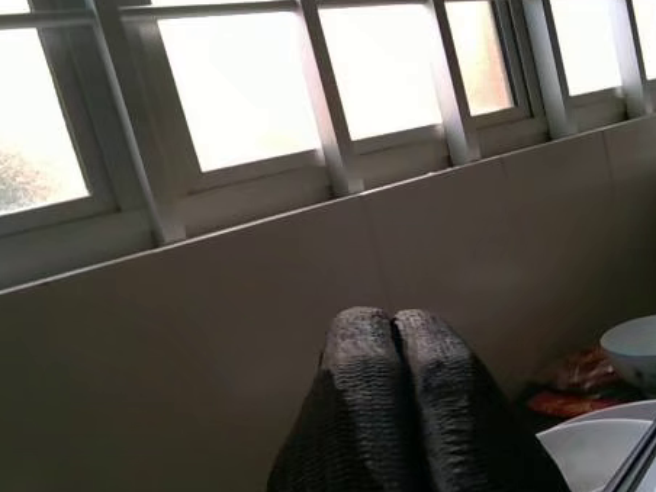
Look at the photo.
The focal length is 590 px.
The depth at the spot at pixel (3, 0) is 47.1 cm.
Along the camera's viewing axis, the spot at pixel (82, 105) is 48.9 cm out.
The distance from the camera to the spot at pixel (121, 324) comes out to 40.7 cm.
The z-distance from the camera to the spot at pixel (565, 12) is 84.7 cm.
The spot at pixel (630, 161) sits 76.3 cm from the camera.
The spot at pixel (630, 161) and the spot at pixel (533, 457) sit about 80.6 cm from each other.
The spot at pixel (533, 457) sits 6.4 cm from the camera.
